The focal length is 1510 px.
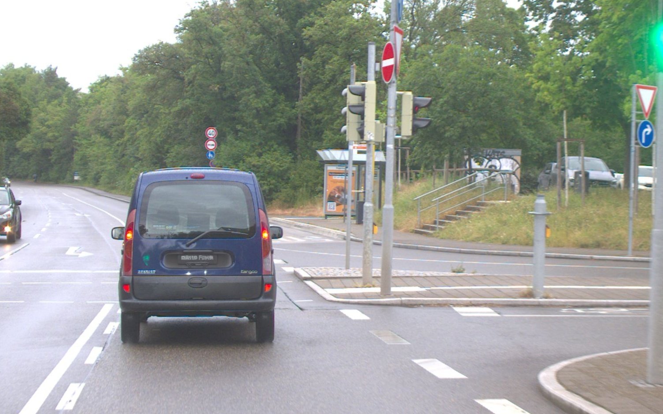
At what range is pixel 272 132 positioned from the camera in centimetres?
7610

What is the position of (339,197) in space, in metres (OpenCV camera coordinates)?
(0.32, -0.37, 60.92)

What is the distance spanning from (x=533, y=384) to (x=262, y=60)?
210 ft

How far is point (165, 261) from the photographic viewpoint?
48.1 feet

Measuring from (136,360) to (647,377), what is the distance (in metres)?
4.75

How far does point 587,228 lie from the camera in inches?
1450

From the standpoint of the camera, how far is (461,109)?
4881 centimetres

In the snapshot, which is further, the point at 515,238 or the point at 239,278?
the point at 515,238

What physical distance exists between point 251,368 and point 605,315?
729 cm

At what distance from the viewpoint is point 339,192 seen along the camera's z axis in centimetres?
6087

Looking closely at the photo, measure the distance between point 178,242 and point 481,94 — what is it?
35059mm

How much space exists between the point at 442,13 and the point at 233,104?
39.2 feet

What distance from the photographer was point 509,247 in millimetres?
34937

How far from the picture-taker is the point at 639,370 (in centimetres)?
1238

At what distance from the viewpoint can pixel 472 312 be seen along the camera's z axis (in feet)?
63.5

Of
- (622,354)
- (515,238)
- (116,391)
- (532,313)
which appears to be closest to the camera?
(116,391)

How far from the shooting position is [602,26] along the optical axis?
4890 centimetres

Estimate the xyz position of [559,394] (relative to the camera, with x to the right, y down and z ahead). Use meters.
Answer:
(1.72, 1.41, 11.37)

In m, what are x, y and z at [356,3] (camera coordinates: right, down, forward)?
(1.18, -9.59, 71.68)

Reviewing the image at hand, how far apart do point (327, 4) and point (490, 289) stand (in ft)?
190

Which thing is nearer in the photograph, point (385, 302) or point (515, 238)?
point (385, 302)

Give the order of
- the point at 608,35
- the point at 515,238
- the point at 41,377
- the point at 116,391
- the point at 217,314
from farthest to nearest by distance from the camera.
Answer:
the point at 608,35
the point at 515,238
the point at 217,314
the point at 41,377
the point at 116,391

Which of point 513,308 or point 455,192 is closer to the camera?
point 513,308
